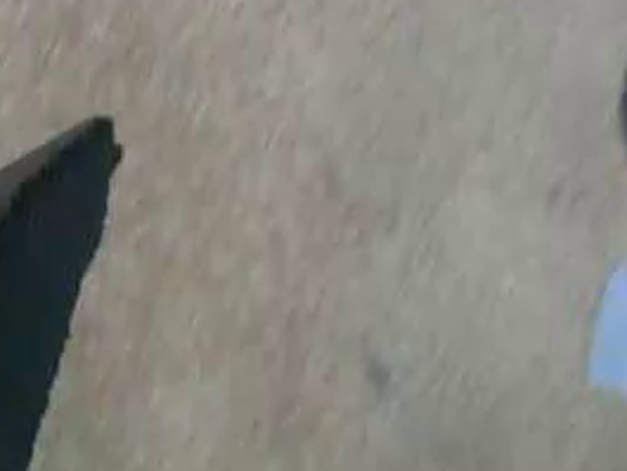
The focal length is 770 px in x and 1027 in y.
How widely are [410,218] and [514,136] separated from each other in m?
0.078

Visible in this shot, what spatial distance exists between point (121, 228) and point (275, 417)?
97 mm

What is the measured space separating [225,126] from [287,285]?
63 millimetres

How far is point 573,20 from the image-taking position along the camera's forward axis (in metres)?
0.447

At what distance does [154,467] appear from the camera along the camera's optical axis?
341 millimetres

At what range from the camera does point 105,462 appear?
33.3cm

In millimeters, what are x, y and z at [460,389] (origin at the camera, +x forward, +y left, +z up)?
(408, -78, -60)

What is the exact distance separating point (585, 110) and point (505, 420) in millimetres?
146

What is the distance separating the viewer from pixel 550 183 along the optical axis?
43.7 centimetres

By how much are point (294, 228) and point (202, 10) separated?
0.088 m

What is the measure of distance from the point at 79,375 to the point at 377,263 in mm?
147

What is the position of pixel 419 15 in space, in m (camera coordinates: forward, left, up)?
(0.401, -0.057, 0.088)

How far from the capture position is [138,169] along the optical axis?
1.114 ft

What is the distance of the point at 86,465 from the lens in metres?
0.329

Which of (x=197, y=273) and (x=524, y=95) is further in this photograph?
(x=524, y=95)

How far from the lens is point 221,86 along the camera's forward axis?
1.166 feet

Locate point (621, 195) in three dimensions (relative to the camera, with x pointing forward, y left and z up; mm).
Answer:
(461, -188, 18)

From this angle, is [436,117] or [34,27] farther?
[436,117]

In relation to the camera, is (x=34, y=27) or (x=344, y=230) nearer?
(x=34, y=27)

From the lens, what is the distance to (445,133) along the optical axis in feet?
1.337

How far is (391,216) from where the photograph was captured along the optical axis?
0.392m
